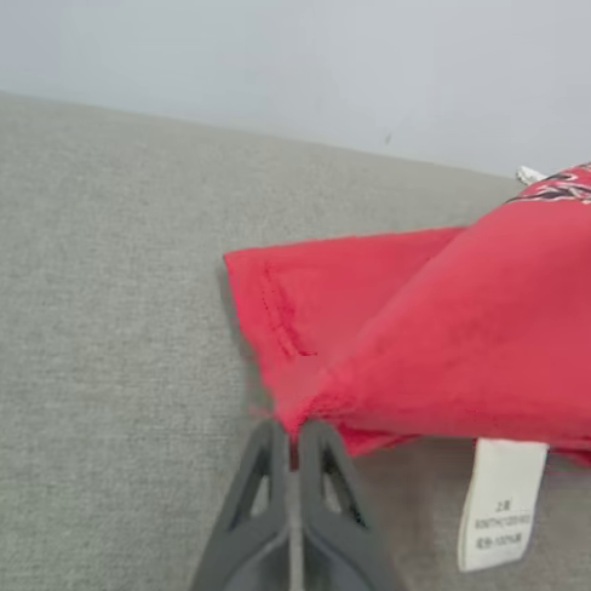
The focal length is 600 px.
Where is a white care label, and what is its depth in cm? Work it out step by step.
Location: (506, 464)
Edges: (488, 567), (513, 441)
Span in pixels = sqrt((513 - 488)^2 + (567 - 441)^2) = 128 px
Real span ≈ 3.3 cm
Distance from the camera = focal length * real span / span in pixels = 600 * 3.3 / 128 = 15.5 cm
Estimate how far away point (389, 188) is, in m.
0.350
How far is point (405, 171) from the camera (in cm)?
37.9
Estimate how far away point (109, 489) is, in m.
0.170
